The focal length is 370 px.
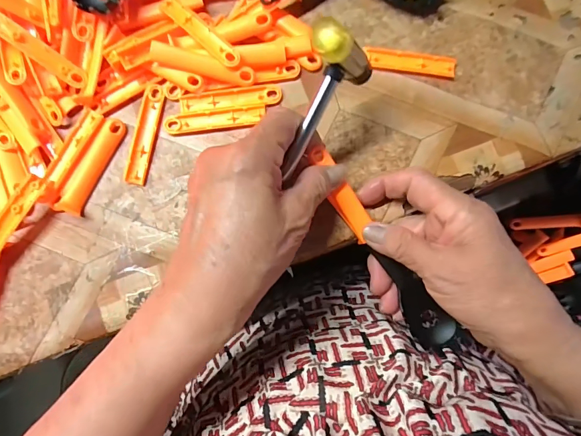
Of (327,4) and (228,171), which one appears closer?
(228,171)

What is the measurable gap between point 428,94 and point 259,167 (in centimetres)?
16.3

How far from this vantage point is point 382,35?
288 mm

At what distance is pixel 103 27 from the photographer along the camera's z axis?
0.270 meters

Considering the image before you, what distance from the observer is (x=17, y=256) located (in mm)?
267

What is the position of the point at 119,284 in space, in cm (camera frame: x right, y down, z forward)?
(-12.4, 4.8, 26.6)

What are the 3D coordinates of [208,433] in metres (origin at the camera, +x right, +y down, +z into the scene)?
(-0.055, 0.142, 0.245)

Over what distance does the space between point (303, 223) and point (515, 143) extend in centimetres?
18.5

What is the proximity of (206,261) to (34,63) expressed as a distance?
0.208 meters

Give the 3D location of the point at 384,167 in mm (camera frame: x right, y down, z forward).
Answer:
(69, -37, 278)

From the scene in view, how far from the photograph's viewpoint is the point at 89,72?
0.273 meters

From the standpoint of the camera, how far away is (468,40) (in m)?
0.288

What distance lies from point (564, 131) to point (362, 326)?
0.209 m

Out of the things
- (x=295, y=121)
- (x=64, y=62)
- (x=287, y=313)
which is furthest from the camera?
(x=287, y=313)

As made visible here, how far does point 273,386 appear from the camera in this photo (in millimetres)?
245

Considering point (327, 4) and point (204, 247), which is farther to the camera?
point (327, 4)

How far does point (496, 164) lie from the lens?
0.278 metres

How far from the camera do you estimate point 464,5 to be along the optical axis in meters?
0.291

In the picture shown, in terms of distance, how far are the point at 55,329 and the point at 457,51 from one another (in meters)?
0.361

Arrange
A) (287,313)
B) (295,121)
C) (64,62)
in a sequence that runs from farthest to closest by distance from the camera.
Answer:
(287,313), (64,62), (295,121)

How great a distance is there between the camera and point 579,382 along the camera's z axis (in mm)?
216

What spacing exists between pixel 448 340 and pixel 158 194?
0.780ft

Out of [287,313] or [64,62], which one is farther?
[287,313]
